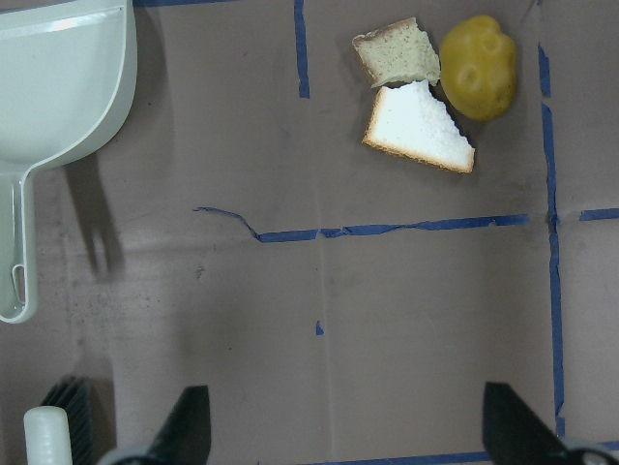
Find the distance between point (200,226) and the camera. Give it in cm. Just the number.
45
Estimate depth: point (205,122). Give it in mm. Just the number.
443
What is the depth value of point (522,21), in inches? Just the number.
17
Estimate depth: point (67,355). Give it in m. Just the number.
0.46
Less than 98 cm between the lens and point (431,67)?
Yep.
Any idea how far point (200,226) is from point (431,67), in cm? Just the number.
27
